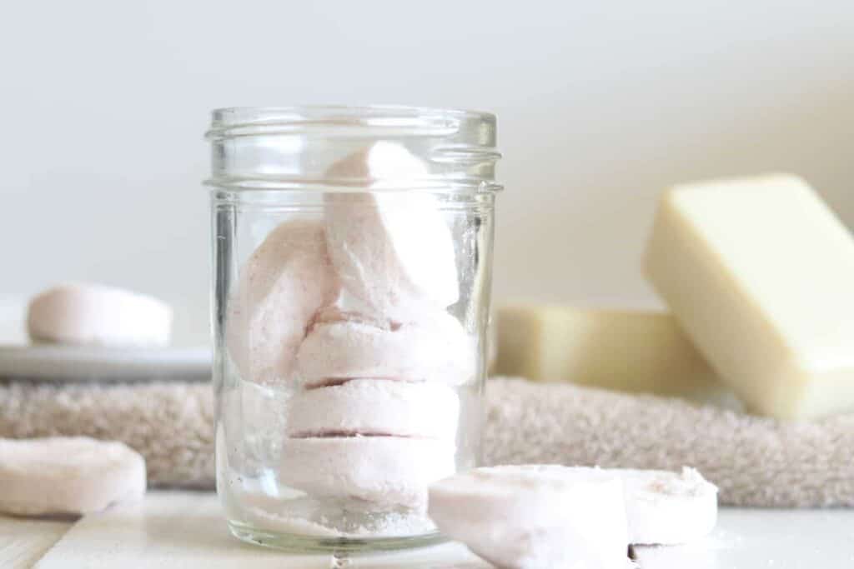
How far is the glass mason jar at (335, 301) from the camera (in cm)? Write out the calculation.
Edges: (352, 106), (352, 550)
Real size ≈ 12.4 cm
Size in pixels = 550 − 106 = 444 px
Focal length ≈ 2010 px
Depth = focal length × real size / size in pixels = 2010 × 12.4 / 444 = 56.1 cm
